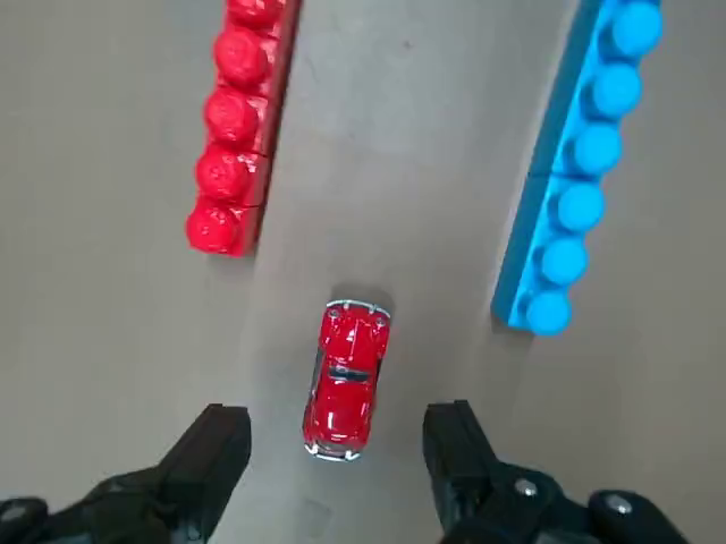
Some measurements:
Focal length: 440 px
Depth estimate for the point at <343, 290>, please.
That's 30.2 centimeters.
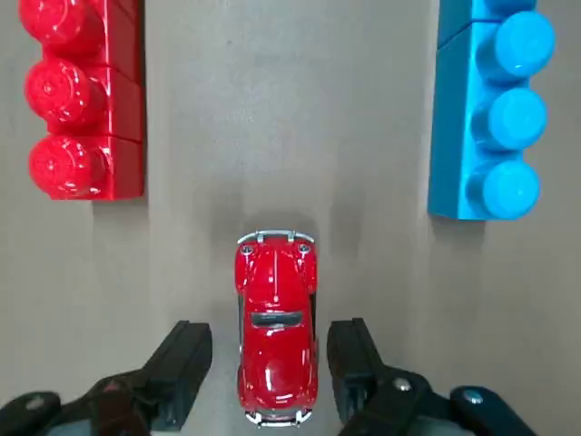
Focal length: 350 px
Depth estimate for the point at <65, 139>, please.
That's 15.0 centimeters.
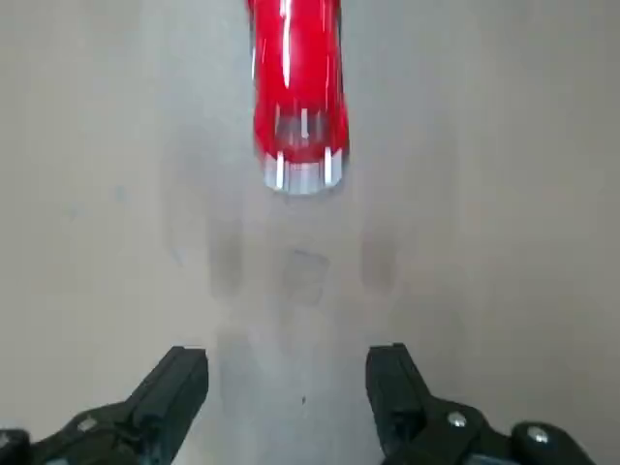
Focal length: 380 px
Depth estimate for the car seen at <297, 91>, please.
That's 16.7 centimeters.
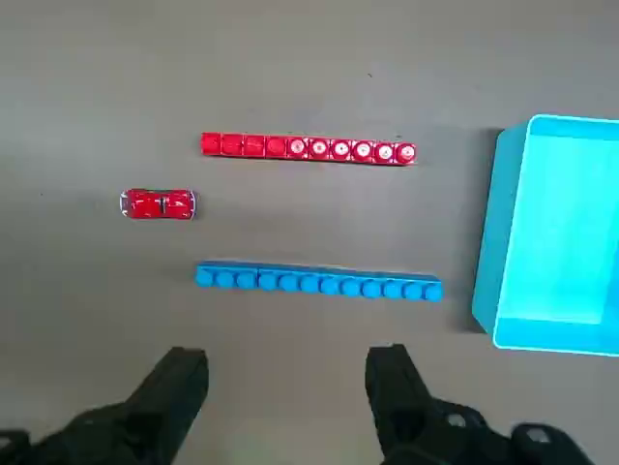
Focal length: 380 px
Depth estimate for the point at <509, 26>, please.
That's 54.6 centimeters.
